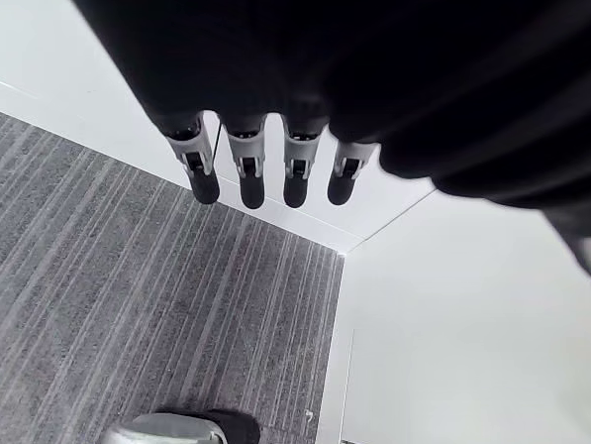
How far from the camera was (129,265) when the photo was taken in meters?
0.615

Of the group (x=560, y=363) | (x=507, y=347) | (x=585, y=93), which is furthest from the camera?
(x=507, y=347)

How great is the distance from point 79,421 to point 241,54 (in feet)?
2.156

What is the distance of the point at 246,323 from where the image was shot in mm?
638

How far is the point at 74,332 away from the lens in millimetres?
538

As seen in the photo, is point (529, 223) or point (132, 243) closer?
point (529, 223)

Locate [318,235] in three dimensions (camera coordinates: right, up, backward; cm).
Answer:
(5.5, -3.2, -74.0)

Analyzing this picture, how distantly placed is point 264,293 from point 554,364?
1.710 feet

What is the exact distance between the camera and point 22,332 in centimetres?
51.3

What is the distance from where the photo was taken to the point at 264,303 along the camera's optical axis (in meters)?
0.669

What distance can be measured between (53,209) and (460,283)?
746 mm

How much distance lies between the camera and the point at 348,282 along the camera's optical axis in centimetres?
71.0

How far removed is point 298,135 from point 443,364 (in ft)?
1.188

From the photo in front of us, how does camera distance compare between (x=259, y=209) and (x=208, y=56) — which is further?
(x=259, y=209)

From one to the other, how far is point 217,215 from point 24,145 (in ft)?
1.389

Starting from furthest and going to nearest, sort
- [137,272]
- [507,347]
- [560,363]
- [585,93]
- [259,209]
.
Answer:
[259,209]
[137,272]
[507,347]
[560,363]
[585,93]

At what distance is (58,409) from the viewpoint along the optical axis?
48.5 cm

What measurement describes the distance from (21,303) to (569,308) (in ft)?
2.554

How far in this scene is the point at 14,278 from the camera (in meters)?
0.542

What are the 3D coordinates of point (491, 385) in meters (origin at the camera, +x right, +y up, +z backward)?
(0.196, -0.163, -0.292)

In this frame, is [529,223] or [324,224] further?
[324,224]

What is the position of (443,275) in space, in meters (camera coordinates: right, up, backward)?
(0.208, -0.074, -0.421)

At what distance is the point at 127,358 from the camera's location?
0.546 metres
